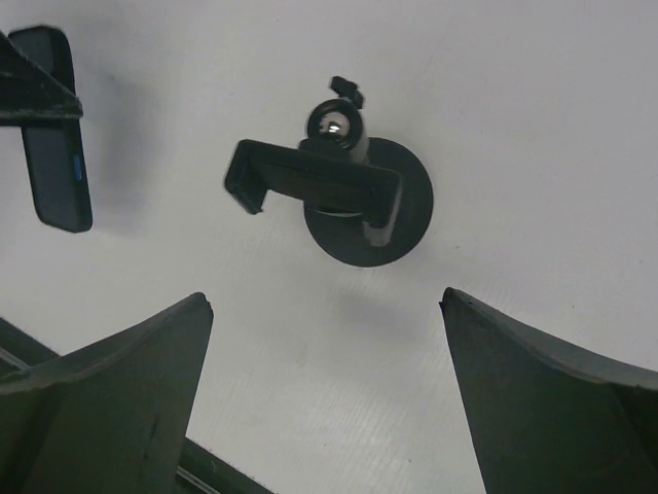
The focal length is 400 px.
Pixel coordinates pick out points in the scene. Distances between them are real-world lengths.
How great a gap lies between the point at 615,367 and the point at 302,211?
30.2cm

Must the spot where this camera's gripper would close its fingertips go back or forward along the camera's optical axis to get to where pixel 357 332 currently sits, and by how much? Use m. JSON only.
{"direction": "forward", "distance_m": 0.195}

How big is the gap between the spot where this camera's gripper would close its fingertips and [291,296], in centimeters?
21.1

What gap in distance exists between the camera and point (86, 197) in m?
0.306

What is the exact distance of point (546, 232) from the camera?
12.83 inches

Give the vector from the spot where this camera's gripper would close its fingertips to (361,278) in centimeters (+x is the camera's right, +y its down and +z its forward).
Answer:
(2.8, 0.5, 19.9)

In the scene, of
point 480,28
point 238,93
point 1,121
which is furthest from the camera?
point 238,93

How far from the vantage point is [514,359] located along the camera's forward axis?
9.2 centimetres

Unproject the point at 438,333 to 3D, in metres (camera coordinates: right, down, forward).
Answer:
(0.090, 0.068, 0.333)

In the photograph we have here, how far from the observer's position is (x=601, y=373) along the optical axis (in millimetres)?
73

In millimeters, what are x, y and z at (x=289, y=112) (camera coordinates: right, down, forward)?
(-38, -130, 374)

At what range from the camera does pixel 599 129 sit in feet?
1.069

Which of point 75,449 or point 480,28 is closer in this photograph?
point 75,449

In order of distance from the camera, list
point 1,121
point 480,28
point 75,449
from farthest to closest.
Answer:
point 480,28, point 1,121, point 75,449

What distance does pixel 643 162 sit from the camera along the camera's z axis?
31.8cm

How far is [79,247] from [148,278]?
3.33 inches

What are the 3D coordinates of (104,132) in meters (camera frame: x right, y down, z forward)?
(-0.231, -0.123, 0.407)

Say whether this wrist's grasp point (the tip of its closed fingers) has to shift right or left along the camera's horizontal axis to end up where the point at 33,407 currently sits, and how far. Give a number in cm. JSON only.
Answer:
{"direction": "left", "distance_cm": 4.4}

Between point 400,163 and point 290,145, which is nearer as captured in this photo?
point 400,163

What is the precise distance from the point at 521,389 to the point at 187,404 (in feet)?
0.316

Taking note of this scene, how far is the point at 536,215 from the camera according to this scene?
32.8 centimetres

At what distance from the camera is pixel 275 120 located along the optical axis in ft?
1.233

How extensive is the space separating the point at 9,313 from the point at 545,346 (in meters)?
0.494

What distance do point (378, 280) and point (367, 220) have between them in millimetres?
190

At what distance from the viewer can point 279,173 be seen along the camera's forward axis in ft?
0.568

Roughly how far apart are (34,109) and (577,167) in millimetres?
401
